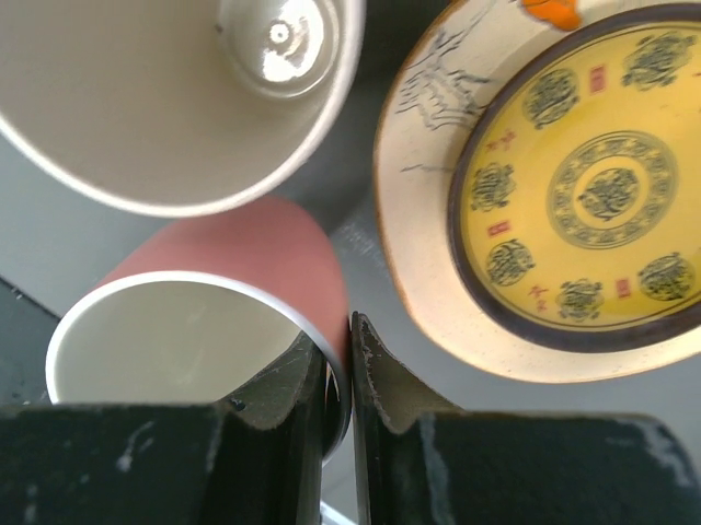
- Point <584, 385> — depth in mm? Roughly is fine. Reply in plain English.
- In this image, the depth of point <584, 385> is roughly 270 mm.
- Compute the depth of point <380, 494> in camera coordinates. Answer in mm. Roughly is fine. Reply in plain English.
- From where the picture was taken, point <380, 494> is about 62 mm away.
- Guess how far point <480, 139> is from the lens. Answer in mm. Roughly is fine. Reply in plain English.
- Point <480, 139> sits 178 mm from the camera.
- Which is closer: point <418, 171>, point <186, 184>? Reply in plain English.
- In the depth comparison of point <418, 171> and point <186, 184>, the closer one is point <186, 184>.
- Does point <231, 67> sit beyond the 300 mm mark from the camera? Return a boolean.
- false
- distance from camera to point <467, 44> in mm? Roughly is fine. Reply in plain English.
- From the look of it, point <467, 44> is 167 mm from the camera.
